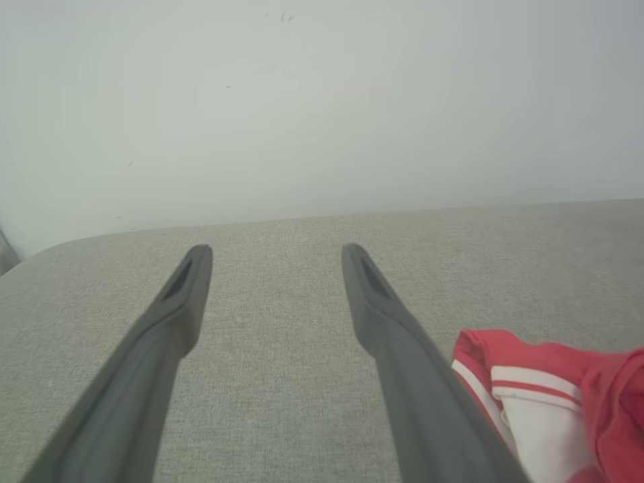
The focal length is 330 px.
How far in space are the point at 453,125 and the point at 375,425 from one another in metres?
0.544

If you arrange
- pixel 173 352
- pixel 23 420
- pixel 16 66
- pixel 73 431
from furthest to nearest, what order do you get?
pixel 16 66
pixel 23 420
pixel 173 352
pixel 73 431

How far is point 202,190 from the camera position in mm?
631

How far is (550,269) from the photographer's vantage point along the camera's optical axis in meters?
0.325

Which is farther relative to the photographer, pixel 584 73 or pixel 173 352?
pixel 584 73

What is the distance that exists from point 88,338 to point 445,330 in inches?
11.65

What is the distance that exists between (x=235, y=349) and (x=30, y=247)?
2.459 ft

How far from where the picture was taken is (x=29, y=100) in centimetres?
52.1

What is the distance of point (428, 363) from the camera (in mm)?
66

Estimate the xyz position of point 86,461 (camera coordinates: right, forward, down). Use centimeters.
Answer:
(-3.9, 5.0, 3.6)

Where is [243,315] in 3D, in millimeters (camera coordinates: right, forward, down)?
(-68, 283, 64)

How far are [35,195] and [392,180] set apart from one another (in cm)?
73.7

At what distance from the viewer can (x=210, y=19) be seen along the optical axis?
484mm

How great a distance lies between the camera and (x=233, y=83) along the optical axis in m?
0.534

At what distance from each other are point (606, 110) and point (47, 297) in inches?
35.08

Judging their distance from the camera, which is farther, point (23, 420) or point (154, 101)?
point (154, 101)

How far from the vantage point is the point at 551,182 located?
665 mm

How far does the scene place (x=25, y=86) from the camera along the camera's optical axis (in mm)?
508

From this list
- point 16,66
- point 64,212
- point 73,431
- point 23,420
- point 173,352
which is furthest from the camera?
point 64,212

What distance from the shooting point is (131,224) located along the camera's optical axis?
665mm

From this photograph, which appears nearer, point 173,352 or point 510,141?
point 173,352

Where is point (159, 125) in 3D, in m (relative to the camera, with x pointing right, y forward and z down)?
(-0.293, 0.562, -0.211)

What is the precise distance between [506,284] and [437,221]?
13.5 cm
